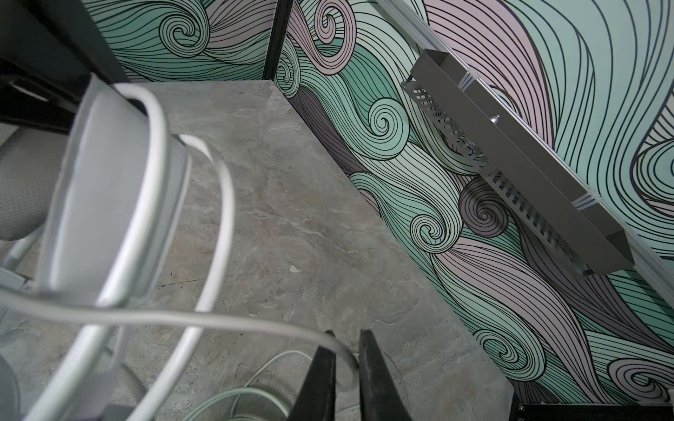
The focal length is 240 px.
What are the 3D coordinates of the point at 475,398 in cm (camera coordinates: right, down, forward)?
(29.4, 41.2, 54.3)

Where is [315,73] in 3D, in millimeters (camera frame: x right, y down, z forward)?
(-97, -387, 729)

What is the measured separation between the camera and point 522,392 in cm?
61.4

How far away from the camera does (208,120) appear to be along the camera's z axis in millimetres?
605

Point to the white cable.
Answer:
(218, 320)

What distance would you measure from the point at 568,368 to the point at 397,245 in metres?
0.449

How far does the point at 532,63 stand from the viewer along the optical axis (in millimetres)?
410

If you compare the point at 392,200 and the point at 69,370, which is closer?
the point at 69,370

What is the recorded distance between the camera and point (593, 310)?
1.532ft

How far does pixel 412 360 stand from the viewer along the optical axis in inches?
20.47

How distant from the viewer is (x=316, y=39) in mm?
684

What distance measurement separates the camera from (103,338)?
6.5 centimetres

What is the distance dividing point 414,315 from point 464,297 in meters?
0.164

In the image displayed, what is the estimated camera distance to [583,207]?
396mm

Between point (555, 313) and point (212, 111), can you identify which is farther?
point (212, 111)

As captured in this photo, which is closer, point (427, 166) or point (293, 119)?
point (427, 166)

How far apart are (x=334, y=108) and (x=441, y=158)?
353 mm

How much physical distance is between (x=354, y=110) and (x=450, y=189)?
13.25 inches
